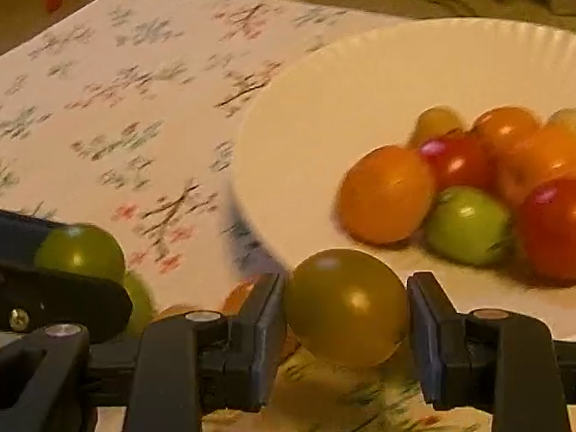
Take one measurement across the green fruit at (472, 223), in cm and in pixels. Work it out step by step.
Real span ≈ 2.7 cm
Endpoints: (456, 261), (486, 193)
Span in the image = √((486 − 456)² + (261 − 193)²) = 74 px
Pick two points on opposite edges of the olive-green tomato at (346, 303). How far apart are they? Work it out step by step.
Real span ≈ 2.6 cm
Endpoints: (346, 249), (346, 366)
Span in the image = 366 − 249 = 117 px
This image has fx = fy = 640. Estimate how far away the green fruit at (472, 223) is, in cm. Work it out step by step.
Depth = focal length × real span ÷ span in the image = 640 × 2.7 ÷ 74 = 23.4 cm
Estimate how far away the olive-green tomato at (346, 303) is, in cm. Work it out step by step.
Depth = focal length × real span ÷ span in the image = 640 × 2.6 ÷ 117 = 14.2 cm
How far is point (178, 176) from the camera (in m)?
0.31
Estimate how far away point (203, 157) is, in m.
0.32
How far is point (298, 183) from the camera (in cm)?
25.8
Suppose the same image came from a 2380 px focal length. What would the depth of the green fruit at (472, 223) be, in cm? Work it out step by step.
Depth = focal length × real span ÷ span in the image = 2380 × 2.7 ÷ 74 = 86.8 cm
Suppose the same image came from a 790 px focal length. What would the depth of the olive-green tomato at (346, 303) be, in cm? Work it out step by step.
Depth = focal length × real span ÷ span in the image = 790 × 2.6 ÷ 117 = 17.6 cm
